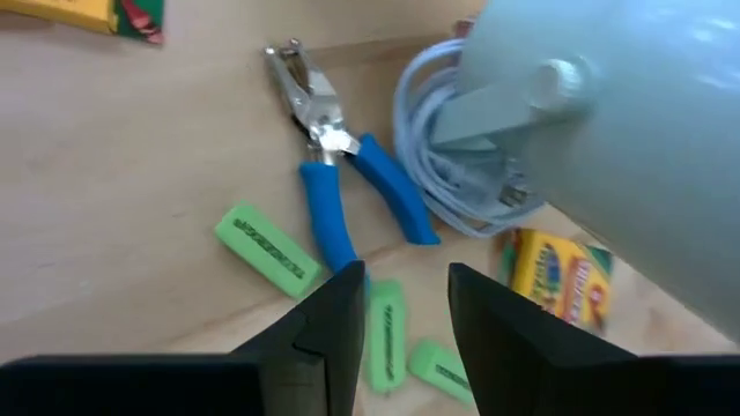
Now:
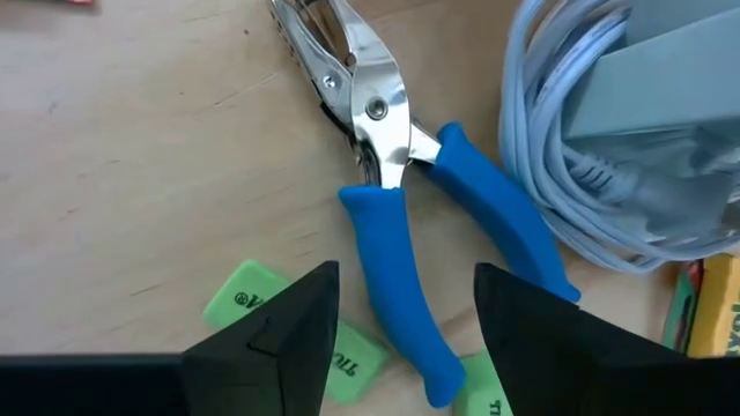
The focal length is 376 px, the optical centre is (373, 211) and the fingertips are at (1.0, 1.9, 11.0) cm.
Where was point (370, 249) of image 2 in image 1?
[316, 201]
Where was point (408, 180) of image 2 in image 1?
[340, 165]
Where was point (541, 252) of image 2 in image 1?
[419, 217]
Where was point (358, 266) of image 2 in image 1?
[307, 212]
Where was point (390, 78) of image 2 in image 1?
[333, 103]
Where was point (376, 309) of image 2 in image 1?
[317, 238]
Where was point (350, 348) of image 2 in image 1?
[301, 262]
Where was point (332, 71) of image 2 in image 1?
[300, 96]
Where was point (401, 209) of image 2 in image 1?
[336, 179]
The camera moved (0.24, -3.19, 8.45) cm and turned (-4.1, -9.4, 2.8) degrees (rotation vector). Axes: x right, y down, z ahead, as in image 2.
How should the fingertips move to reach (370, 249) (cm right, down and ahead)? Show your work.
In image 1: (316, 201)
Lens distortion: small
Without the rotation = (316, 201) rotated by (4.1, 9.4, -2.8) degrees = (377, 175)
Disparity in y = 175 - 249 = -74 px
Pixels from centre = 175 - 211 = -36 px
Depth = (focal length · move down - pixels from centre · move ahead) / disparity = (376 · (-3.19) - (-36) · 8.45) / (-74) = (-1199.44 - (-304.2)) / (-74) = -895.24 / (-74) = 12.1 cm
Right of the camera = (x - centre x) · depth / focal length = (370 - 373) · 12.1 / 376 = -0.1 cm
Down from the camera = (y - centre y) · depth / focal length = (249 - 211) · 12.1 / 376 = 1.2 cm
From the fingertips = (right, down, depth) - fingertips = (-0.1, 1.2, 12.1) - (1.0, 1.9, 11.0) = (-1.1, -0.7, 1.1) cm
If I closed now, would that point be between the fingertips? maybe
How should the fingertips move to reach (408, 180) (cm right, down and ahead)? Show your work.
In image 1: (340, 165)
Lens distortion: small
Without the rotation = (340, 165) rotated by (4.1, 9.4, -2.8) degrees = (399, 138)
Disparity in y = 138 - 180 = -42 px
Pixels from centre = 138 - 211 = -73 px
Depth = (focal length · move down - pixels from centre · move ahead) / disparity = (376 · (-3.19) - (-73) · 8.45) / (-42) = (-1199.44 - (-616.85)) / (-42) = -582.59 / (-42) = 13.9 cm
Right of the camera = (x - centre x) · depth / focal length = (408 - 373) · 13.9 / 376 = 1.3 cm
Down from the camera = (y - centre y) · depth / focal length = (180 - 211) · 13.9 / 376 = -1.1 cm
From the fingertips = (right, down, depth) - fingertips = (1.3, -1.1, 13.9) - (1.0, 1.9, 11.0) = (0.3, -3.0, 2.9) cm
If I closed now, would that point be between the fingertips? no
